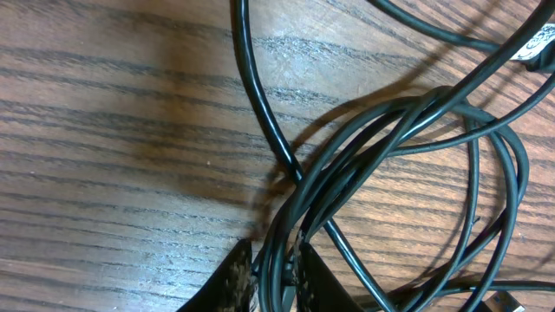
Q1. Tell me how far into the scene the point at (225, 229) sits, measured from the camera.
A1. 11.3 cm

Q2. How far from the camera would you say the point at (35, 243) is?
A2. 9.9 cm

Q3. Which one is deeper in the image, the point at (454, 165) or the point at (282, 239)?
A3. The point at (454, 165)

Q4. What depth does the camera see the point at (347, 23) at?
A4. 10.0 cm

Q5. Which of the point at (408, 186) and the point at (227, 84) is the camera farther from?
A5. The point at (408, 186)

